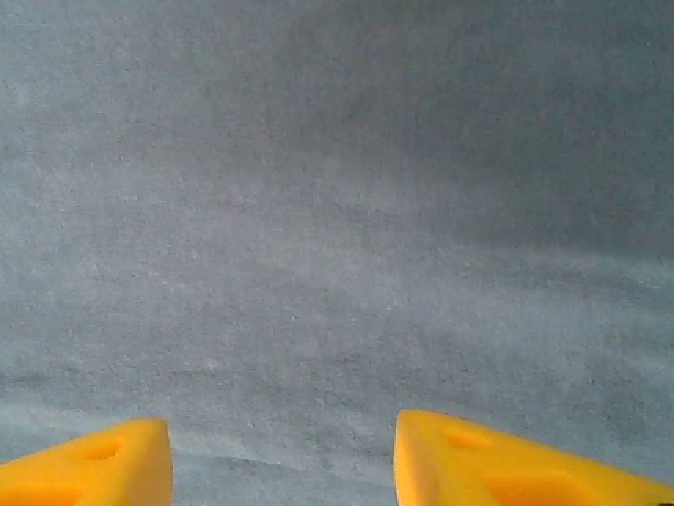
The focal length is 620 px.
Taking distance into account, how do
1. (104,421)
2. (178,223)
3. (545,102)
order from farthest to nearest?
(104,421), (178,223), (545,102)

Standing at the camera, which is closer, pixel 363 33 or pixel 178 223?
pixel 363 33

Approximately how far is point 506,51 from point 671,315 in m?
0.061

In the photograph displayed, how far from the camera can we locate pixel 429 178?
126 millimetres

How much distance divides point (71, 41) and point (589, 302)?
0.125m

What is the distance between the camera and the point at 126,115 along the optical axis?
134 millimetres

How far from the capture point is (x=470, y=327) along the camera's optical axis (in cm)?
13.6

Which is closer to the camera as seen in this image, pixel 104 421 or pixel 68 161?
pixel 68 161

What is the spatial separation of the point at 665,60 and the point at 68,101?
123 millimetres

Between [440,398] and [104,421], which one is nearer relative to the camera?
[440,398]

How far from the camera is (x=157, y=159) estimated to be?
0.137 meters

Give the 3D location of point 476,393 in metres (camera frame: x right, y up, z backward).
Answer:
(0.030, -0.031, -0.141)

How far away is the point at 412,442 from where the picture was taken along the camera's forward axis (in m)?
0.086

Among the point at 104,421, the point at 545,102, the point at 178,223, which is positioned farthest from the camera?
the point at 104,421

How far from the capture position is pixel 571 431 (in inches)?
5.48

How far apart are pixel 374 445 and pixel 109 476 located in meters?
0.089

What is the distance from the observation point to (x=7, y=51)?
135 mm

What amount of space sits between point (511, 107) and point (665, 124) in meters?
0.027

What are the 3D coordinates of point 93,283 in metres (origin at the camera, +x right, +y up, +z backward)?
(-0.062, -0.008, -0.152)

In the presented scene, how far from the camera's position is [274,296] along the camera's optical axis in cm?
14.3

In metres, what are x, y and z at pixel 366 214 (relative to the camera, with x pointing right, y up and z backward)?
(0.006, 0.008, -0.132)

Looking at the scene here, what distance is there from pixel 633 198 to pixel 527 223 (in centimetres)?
1.9

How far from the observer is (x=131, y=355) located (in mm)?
157
